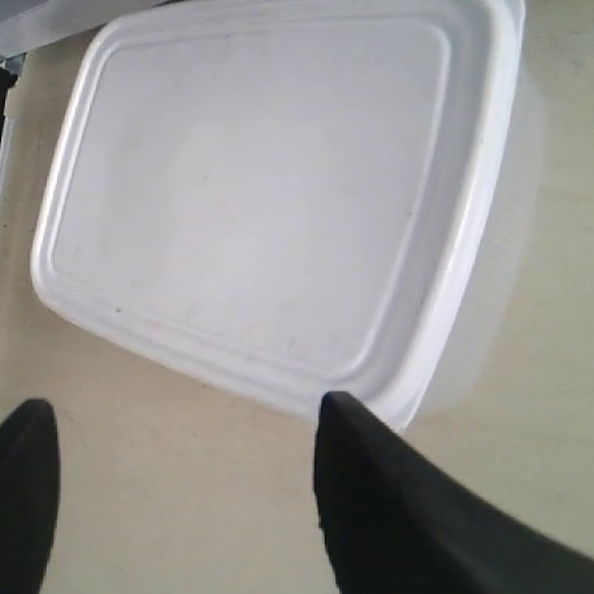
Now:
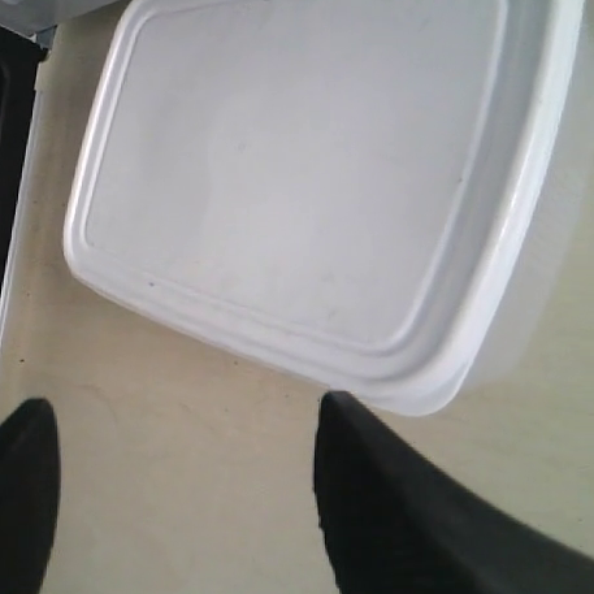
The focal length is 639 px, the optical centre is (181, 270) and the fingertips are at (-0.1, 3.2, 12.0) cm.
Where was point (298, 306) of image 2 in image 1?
[260, 332]
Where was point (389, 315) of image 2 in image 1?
[347, 342]
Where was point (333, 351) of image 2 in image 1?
[295, 377]
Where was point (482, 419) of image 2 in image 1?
[442, 442]
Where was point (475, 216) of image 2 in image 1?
[424, 249]
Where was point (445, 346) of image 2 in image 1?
[400, 373]
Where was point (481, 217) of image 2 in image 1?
[430, 250]
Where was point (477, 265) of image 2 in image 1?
[427, 296]
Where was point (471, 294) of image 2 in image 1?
[422, 323]
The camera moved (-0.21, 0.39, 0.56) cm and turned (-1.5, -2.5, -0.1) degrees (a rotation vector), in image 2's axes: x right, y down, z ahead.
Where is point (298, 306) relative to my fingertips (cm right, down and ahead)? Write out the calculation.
In image 1: (260, 332)
Lens distortion: small
Without the rotation = (260, 332) rotated by (1.5, 2.5, 0.1) degrees = (288, 316)
Shift in x = 288 - 298 = -10 px
Pixels from centre = 288 - 181 = 107 px
Depth = (focal length · move right - pixels from centre · move ahead) / shift = (639 · (-0.21) - 107 · 0.56) / (-10) = (-134.19 - 59.92) / (-10) = -194.11 / (-10) = 19.4 cm
Right of the camera = (x - centre x) · depth / focal length = (298 - 181) · 19.4 / 639 = 3.6 cm
Down from the camera = (y - centre y) · depth / focal length = (306 - 270) · 19.4 / 639 = 1.1 cm
Offset = (right, down, depth) - fingertips = (3.6, 1.1, 19.4) - (-0.1, 3.2, 12.0) = (3.7, -2.1, 7.4) cm
Would the fingertips close on that exact spot? no
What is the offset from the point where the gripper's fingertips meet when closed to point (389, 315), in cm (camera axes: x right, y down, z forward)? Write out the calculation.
In image 1: (347, 342)
Lens distortion: small, but the point shifts too little to triangulate reliably
Depth ≈ 17.8 cm
Right of the camera = (x - centre x) · depth / focal length = (389 - 181) · 17.8 / 639 = 5.8 cm
Down from the camera = (y - centre y) · depth / focal length = (315 - 270) · 17.8 / 639 = 1.3 cm
Offset = (right, down, depth) - fingertips = (5.8, 1.3, 17.8) - (-0.1, 3.2, 12.0) = (5.9, -1.9, 5.8) cm
Would the fingertips close on that exact spot? no
